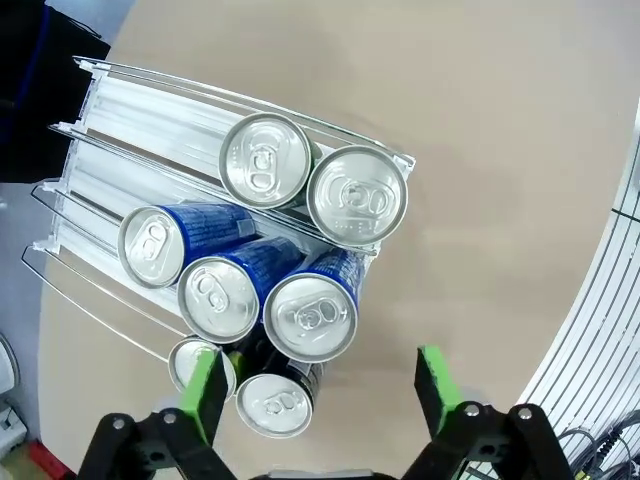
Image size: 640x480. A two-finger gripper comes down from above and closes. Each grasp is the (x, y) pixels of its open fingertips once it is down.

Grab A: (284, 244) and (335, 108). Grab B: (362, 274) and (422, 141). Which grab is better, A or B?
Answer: A

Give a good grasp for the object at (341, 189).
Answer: [[297, 229], [336, 130]]

